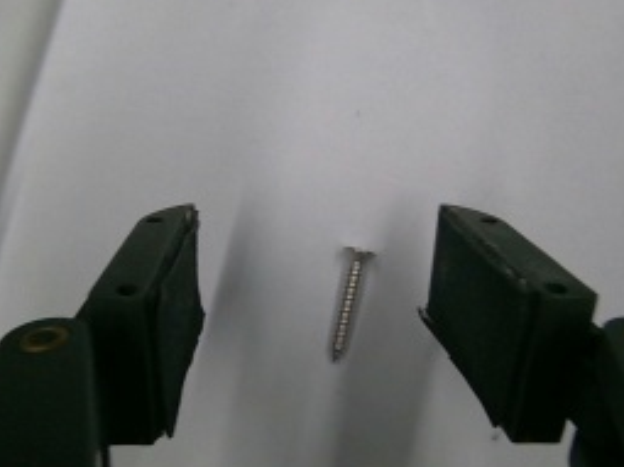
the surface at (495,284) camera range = 3.0 inches
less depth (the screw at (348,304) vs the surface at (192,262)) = The surface at (192,262)
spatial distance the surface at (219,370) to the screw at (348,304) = 1.2 inches
